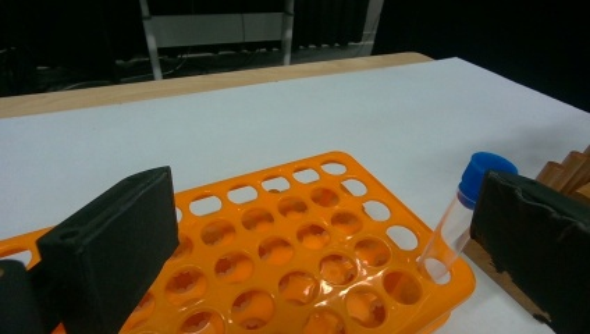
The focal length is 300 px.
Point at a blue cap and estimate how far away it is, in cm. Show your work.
Pixel: (486, 162)
Opposite edges: (461, 190), (503, 157)
Apparent size = sqrt((503 - 461)**2 + (190 - 157)**2) = 53 px
Physical size ~ 1.8 cm
Distance from the camera = focal length * physical size / apparent size = 300 * 1.8 / 53 = 10.2 cm
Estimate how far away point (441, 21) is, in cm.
115.8
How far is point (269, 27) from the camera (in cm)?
172.7
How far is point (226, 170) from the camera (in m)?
0.272
